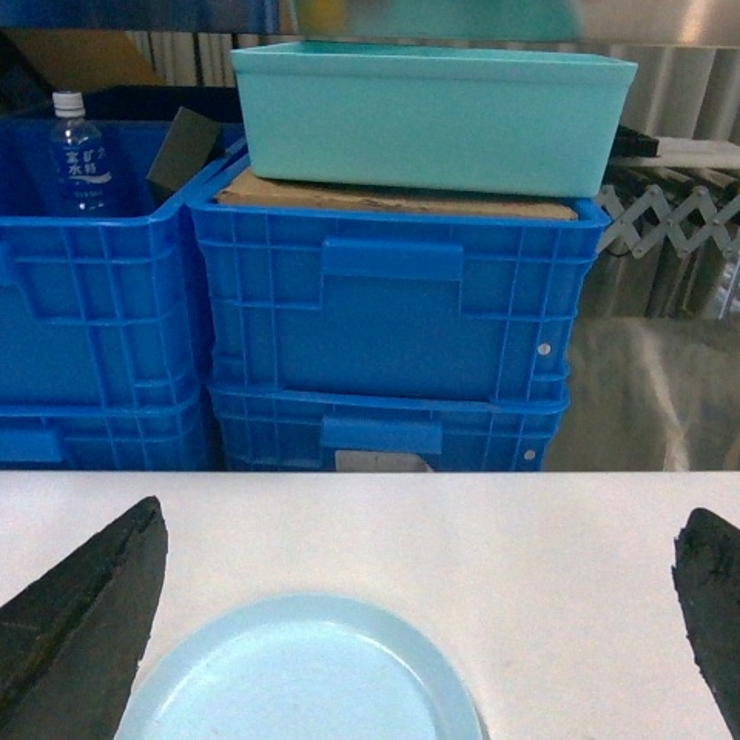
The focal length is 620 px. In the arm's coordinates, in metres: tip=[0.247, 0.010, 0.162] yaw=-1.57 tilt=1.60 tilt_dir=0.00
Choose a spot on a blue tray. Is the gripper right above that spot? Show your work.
Blue tray: at (301, 679)
Going straight down, the gripper lands: below the picture
Offset right in the picture ≈ -0.044 m
Offset up in the picture ≈ 0.151 m
Picture right, in the arm's axes = (cos(yaw), sin(yaw)) = (cos(-1.57), sin(-1.57)) = (0.001, -1.000)
Picture up, in the arm's axes = (-sin(yaw), cos(yaw)) = (1.000, 0.001)
Move = offset right × picture right + offset up × picture up = -0.044 × (0.001, -1.000) + 0.151 × (1.000, 0.001) = (0.151, 0.044) m
Goal = tip + move = (0.247, 0.010) + (0.151, 0.044) = (0.398, 0.054) m
Length of the move = √(0.151² + 0.044²) = 0.157 m
Lined up (within 0.02 m)? 0.157 ≥ 0.02, so no
